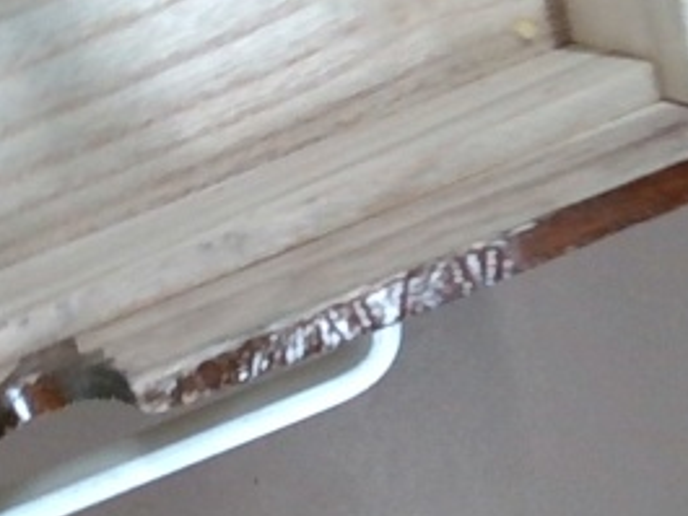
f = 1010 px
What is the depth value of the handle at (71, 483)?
8.9 inches
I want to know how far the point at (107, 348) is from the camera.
7.9 inches
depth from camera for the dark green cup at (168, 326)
dark green cup not found
